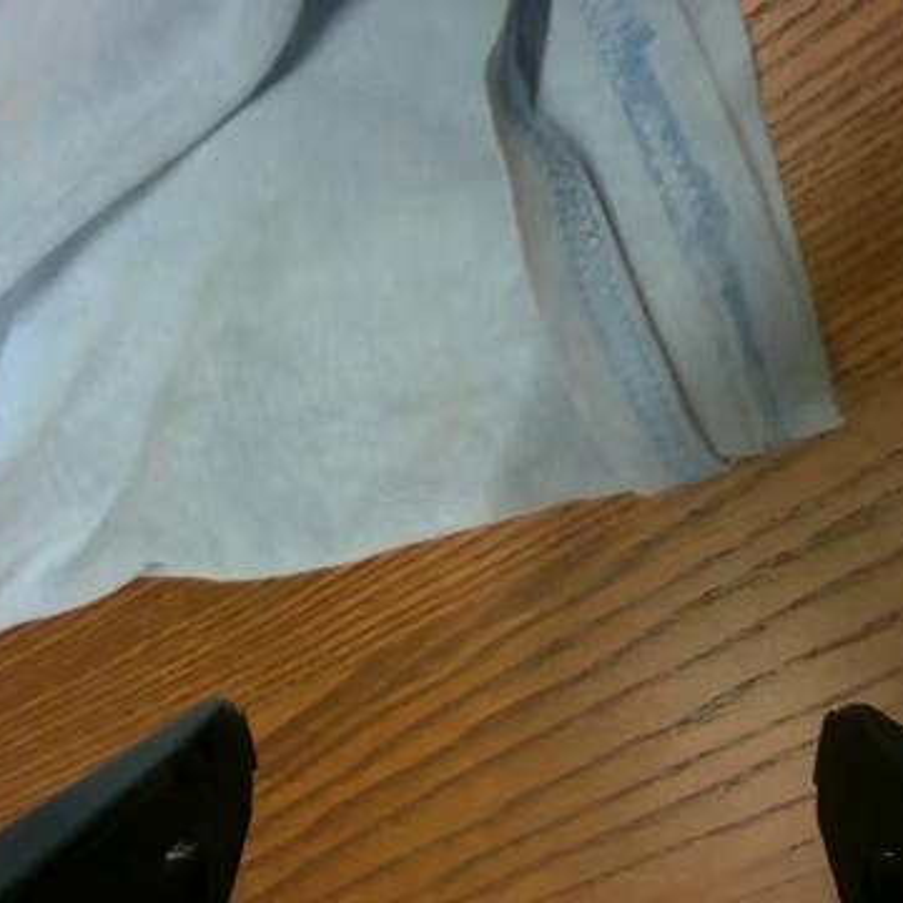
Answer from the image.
> Which way is the cloth at column 252, row 287 from the fingertips, left or right, and how far (mm)?
59 to the left
> Tell me the along-axis distance from the gripper's tips to the cloth at column 252, row 287. Answer in mm.
97
